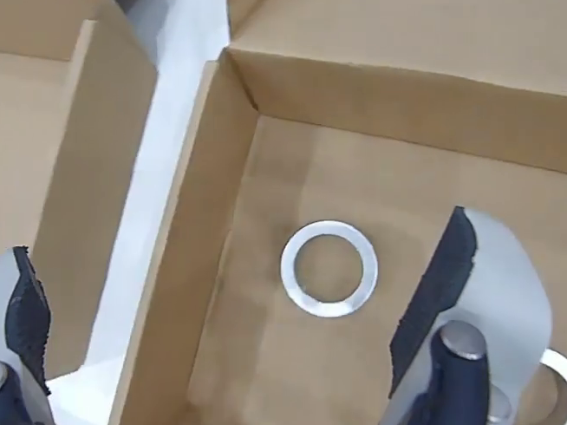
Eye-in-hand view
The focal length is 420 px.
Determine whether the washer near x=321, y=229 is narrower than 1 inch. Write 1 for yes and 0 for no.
0
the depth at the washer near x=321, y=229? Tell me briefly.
Measured from the camera, the washer near x=321, y=229 is 21.8 centimeters away.
